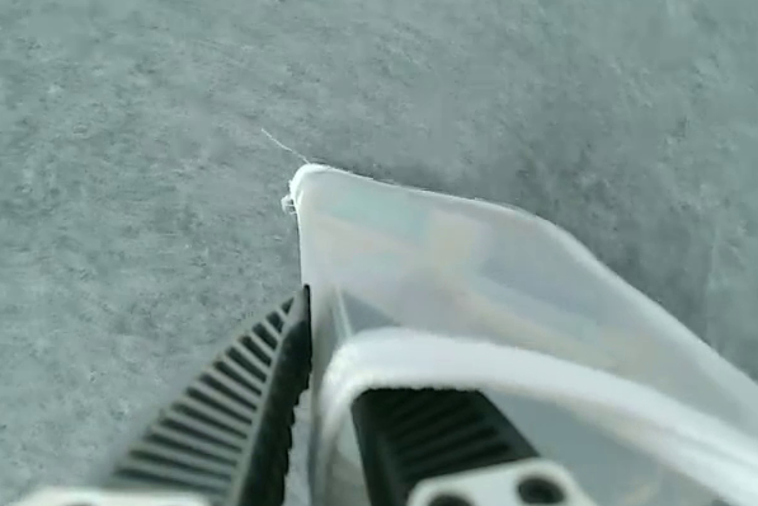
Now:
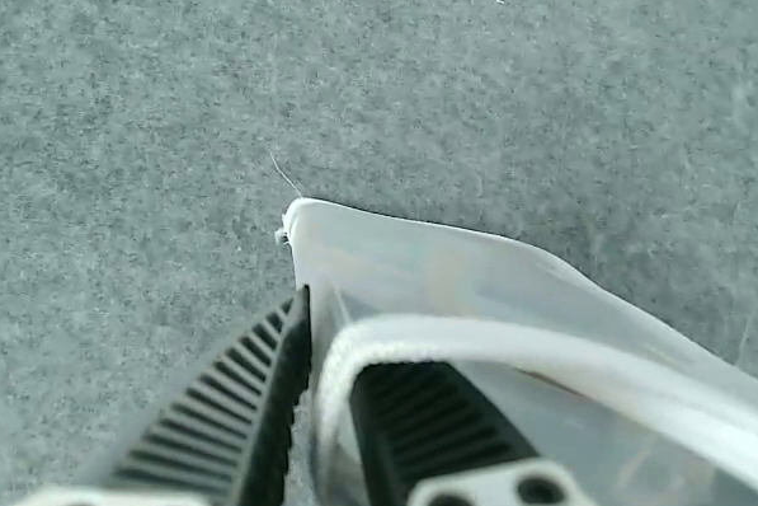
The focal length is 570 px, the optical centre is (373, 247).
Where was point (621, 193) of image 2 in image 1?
[572, 135]
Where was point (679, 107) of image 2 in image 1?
[620, 38]
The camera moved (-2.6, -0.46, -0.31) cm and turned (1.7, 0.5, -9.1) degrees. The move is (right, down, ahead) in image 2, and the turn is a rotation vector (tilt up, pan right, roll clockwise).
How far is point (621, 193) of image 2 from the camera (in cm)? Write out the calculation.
Same point in image 1: (572, 135)
Lens distortion: small
Without the rotation = (572, 135) rotated by (-1.7, -0.5, 9.1) degrees = (579, 185)
Disparity in x = 579 - 621 = -42 px
Pixels from centre = 579 - 373 = 206 px
Depth = (focal length * move right - pixels from centre * move ahead) / disparity = (570 * (-2.6) - 206 * (-0.31)) / (-42) = (-1482 - (-63.86)) / (-42) = -1418.14 / (-42) = 33.8 cm
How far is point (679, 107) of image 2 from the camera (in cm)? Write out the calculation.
Same point in image 1: (620, 38)
Lens distortion: small
Without the rotation = (620, 38) rotated by (-1.7, -0.5, 9.1) degrees = (640, 98)
Disparity in x = 640 - 679 = -39 px
Pixels from centre = 640 - 373 = 267 px
Depth = (focal length * move right - pixels from centre * move ahead) / disparity = (570 * (-2.6) - 267 * (-0.31)) / (-39) = (-1482 - (-82.77)) / (-39) = -1399.23 / (-39) = 35.9 cm
